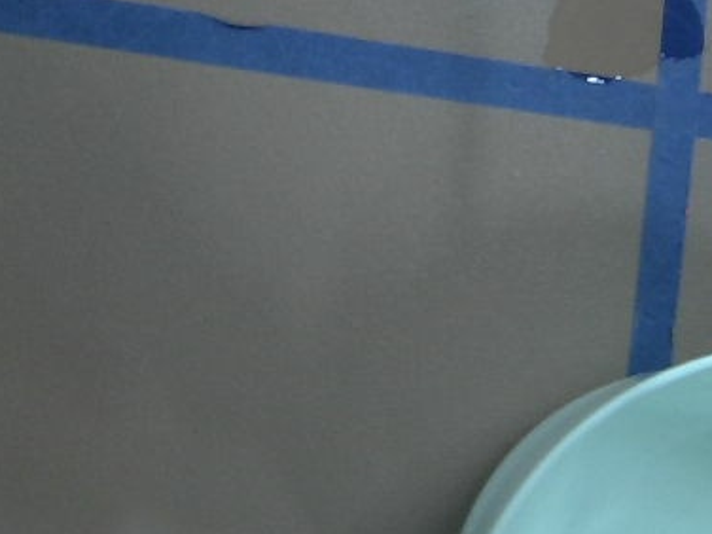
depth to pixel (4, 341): 17.3 cm
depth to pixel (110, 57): 17.4 cm
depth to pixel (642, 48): 18.3 cm
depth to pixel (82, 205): 17.4 cm
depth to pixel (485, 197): 18.1 cm
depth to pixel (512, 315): 18.2 cm
